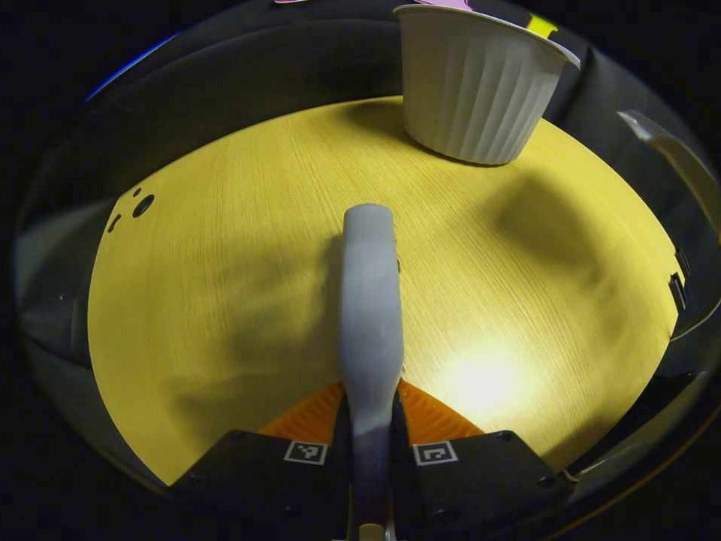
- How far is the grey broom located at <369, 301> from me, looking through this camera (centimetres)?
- About 11.9cm
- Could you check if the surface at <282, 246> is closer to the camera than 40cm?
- Yes
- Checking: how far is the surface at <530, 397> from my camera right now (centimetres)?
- About 12.6cm
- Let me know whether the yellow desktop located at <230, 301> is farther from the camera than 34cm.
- No
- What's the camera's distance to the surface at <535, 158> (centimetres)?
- About 25.9cm
